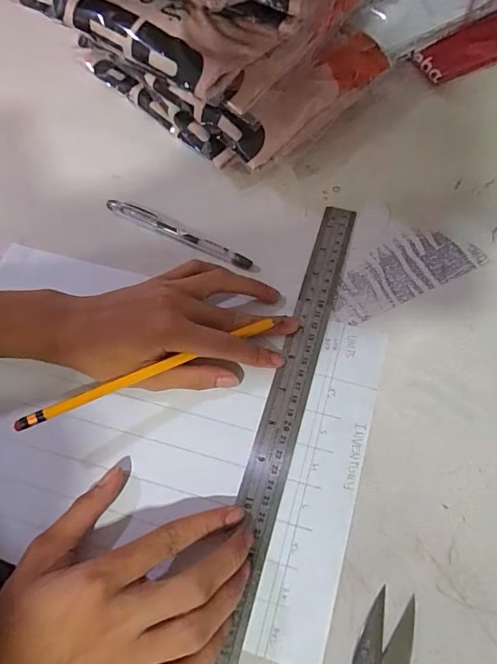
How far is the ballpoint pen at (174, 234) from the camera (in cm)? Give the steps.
Opposite edges: (106, 201), (255, 266)
True size across the line of sight ≈ 13.9 cm
Apparent size = √((255 - 106)² + (266 - 201)²) = 163 px
Focal length ≈ 420 px
Depth = focal length · true size / apparent size = 420 · 13.9 / 163 = 35.8 cm
